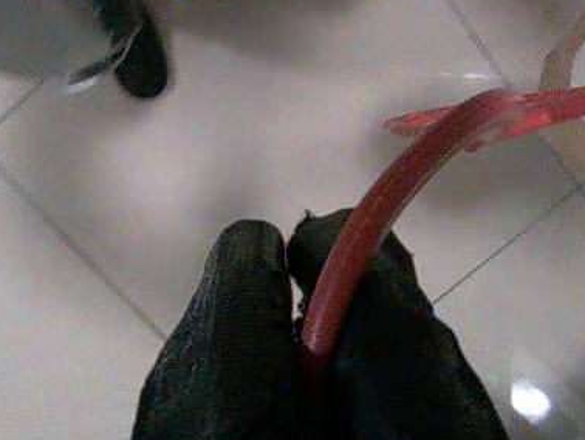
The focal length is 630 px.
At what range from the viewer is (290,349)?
0.066 m

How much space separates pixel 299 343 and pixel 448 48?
2.352 feet

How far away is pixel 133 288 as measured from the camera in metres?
0.754

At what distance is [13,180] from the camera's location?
0.699m

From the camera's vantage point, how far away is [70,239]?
0.727 m

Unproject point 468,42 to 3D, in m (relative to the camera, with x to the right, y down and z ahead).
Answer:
(0.204, -0.207, 0.731)

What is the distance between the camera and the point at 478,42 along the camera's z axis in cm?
73.4

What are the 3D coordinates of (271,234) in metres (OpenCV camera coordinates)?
(-0.003, 0.002, 0.087)

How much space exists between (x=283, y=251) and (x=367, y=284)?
1.6cm

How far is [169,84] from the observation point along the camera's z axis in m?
0.691

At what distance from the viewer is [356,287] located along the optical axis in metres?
0.070

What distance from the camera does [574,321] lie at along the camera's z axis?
0.882 m

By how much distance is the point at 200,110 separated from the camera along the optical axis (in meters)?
0.704

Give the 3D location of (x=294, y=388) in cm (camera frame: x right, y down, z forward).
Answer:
(0.0, 1.7, 6.3)

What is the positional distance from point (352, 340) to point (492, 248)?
79.9 cm
